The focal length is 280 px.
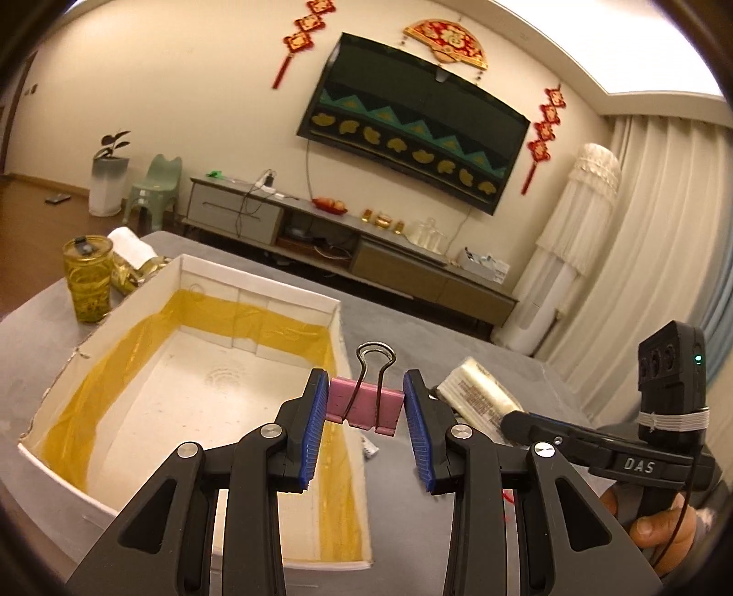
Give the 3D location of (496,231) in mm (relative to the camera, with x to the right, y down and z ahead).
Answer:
(1016, -552, 1932)

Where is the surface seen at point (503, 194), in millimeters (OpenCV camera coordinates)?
(1046, -817, 1807)

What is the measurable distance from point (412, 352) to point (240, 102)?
1954mm

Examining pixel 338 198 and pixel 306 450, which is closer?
pixel 306 450

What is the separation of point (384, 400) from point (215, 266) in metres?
0.294

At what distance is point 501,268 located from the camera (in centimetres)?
197.2

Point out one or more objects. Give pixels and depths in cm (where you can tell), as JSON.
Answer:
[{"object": "white box", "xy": [257, 279], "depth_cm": 33.0}, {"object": "paper roll", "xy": [130, 247], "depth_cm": 33.0}, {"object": "pink binder clip", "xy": [363, 404], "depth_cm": 11.4}, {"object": "yellow-green jar", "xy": [88, 284]}]

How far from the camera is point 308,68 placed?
1374mm

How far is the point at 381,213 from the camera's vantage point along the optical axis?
1.857 meters

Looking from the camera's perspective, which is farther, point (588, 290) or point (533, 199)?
point (533, 199)

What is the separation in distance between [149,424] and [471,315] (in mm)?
1860

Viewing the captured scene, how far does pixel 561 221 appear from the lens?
155.6 cm

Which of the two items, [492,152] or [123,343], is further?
[492,152]

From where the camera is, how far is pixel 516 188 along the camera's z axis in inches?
70.12

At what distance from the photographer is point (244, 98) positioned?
56.11 inches

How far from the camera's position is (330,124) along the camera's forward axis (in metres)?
1.486

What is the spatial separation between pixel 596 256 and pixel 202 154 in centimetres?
295.4

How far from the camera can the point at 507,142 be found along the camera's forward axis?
1529 millimetres
